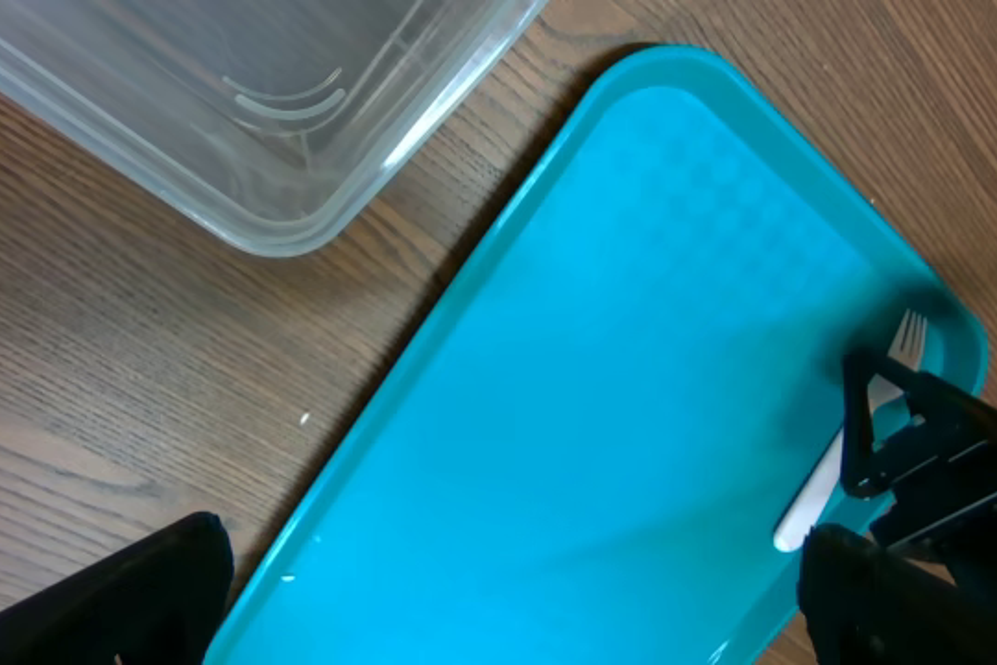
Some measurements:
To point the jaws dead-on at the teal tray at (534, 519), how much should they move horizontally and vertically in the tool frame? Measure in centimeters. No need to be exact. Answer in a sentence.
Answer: It's 1 cm to the right and 16 cm down.
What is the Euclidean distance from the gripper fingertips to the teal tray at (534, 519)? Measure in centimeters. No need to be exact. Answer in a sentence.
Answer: The gap is 23 cm.
